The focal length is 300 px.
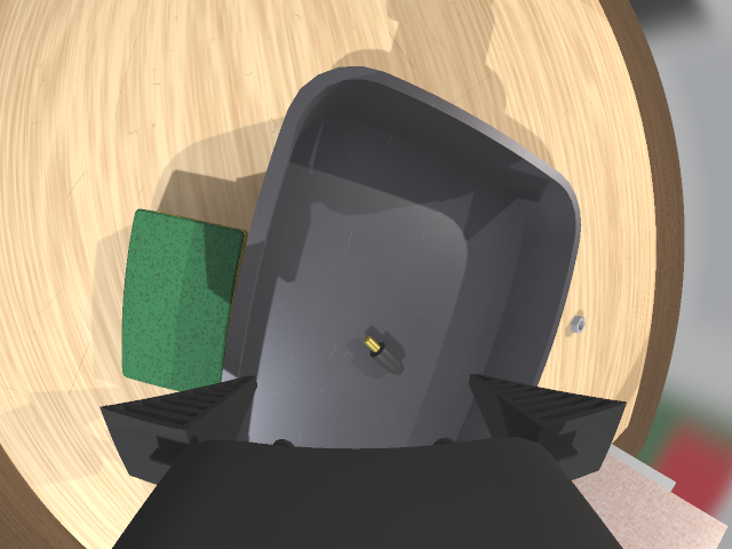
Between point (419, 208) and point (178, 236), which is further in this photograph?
point (419, 208)

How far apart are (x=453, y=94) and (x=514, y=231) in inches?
4.38

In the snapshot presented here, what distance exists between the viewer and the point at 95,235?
13.0 centimetres

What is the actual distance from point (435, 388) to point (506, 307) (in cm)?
8.3

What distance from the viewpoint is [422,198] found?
0.185 m

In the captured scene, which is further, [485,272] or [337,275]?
[485,272]

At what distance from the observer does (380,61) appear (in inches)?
6.53

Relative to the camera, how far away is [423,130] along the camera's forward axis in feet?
0.511

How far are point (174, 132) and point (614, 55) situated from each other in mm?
534

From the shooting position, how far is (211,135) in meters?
0.144

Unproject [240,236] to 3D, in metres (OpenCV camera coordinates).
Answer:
(-0.058, -0.018, 0.131)

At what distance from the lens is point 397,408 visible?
20.3cm

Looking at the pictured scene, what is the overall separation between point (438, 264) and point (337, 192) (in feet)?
0.261

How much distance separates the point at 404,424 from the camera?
20.7 centimetres

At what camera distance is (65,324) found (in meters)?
0.127

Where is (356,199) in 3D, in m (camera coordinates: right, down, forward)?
(-0.006, -0.043, 0.173)
